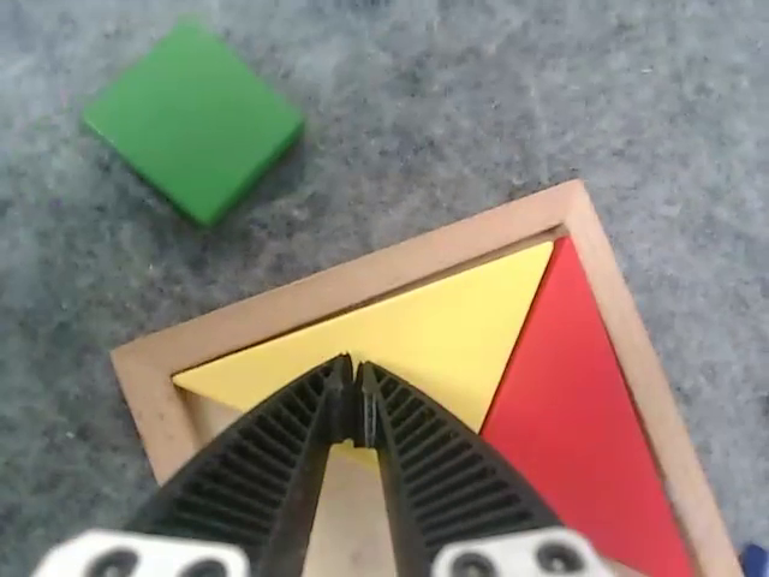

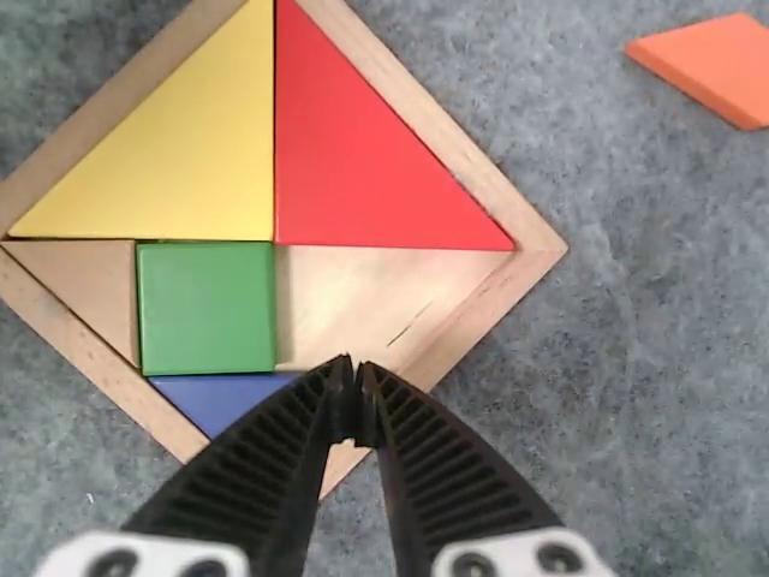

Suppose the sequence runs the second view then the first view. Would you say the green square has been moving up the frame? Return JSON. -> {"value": "yes"}
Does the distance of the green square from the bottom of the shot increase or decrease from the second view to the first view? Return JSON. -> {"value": "increase"}
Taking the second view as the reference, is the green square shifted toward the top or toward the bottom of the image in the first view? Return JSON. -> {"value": "toward the top"}
